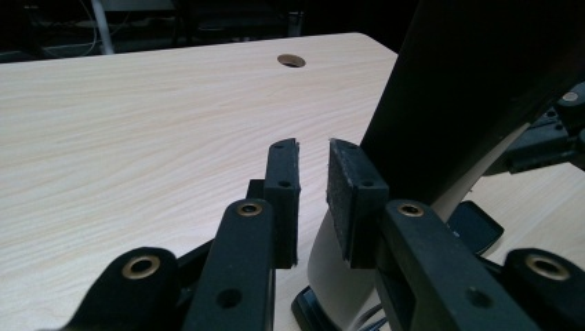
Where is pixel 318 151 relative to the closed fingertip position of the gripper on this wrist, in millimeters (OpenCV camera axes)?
(21, -19, 248)

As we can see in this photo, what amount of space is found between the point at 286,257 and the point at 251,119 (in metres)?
0.312

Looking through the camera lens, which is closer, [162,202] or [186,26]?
[162,202]

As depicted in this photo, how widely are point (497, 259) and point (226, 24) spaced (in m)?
1.115

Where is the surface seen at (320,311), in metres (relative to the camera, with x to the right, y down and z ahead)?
(0.020, 0.104, 0.214)

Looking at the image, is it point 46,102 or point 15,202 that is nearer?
point 15,202

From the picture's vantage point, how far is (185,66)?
443 millimetres

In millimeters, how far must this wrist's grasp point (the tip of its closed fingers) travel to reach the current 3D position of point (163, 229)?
193

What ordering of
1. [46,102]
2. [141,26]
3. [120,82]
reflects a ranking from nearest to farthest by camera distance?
[46,102] < [120,82] < [141,26]

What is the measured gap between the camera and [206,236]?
256mm

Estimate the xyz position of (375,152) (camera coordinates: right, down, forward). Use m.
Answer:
(0.029, -0.005, 0.106)

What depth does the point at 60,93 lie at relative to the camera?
354 millimetres

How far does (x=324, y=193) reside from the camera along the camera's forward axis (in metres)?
0.314

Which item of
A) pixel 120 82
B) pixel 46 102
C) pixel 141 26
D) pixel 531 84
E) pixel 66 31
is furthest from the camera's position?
pixel 141 26

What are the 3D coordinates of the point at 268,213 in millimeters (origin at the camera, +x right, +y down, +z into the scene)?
(-6, 12, 73)

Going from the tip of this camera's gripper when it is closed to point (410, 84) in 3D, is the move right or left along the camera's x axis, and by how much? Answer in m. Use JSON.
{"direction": "right", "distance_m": 0.024}

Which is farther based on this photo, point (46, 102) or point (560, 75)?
point (46, 102)

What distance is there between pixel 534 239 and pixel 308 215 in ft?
0.812

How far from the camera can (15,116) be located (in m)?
0.316

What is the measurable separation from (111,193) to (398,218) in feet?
0.905

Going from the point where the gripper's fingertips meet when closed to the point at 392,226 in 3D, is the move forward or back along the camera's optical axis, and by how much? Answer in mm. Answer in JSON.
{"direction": "back", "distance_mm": 41}

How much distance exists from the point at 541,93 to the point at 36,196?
0.340 meters

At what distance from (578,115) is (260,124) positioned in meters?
0.295

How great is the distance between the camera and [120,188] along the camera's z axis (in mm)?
276

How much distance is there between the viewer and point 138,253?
62 mm

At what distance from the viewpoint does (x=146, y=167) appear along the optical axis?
299 millimetres

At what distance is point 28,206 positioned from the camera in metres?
0.249
